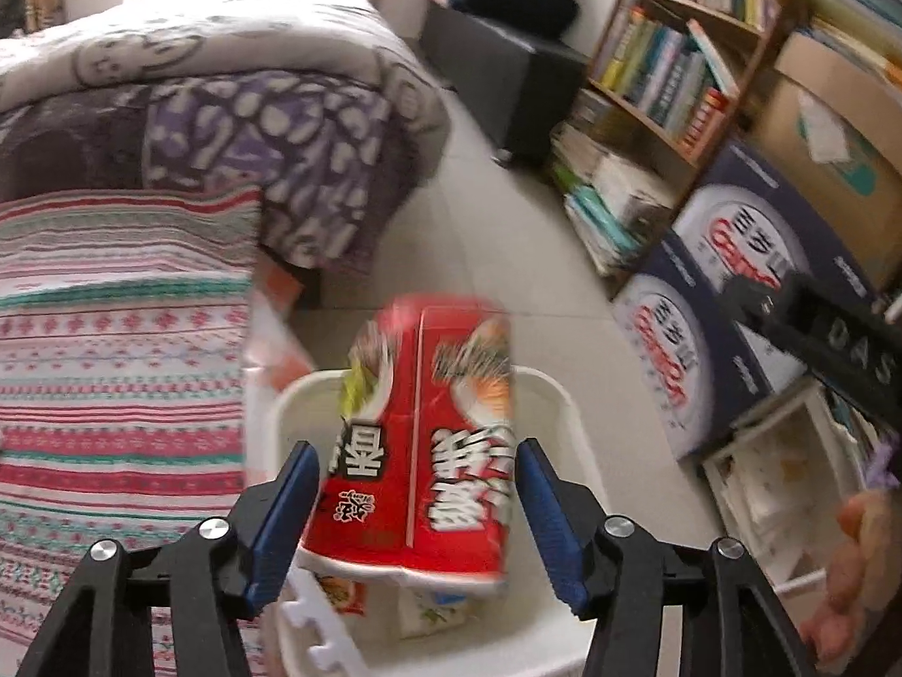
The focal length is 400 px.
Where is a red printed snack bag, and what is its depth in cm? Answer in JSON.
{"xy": [416, 508], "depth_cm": 10.2}
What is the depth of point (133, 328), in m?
0.247
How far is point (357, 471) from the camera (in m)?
0.108
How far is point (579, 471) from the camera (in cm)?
27.4
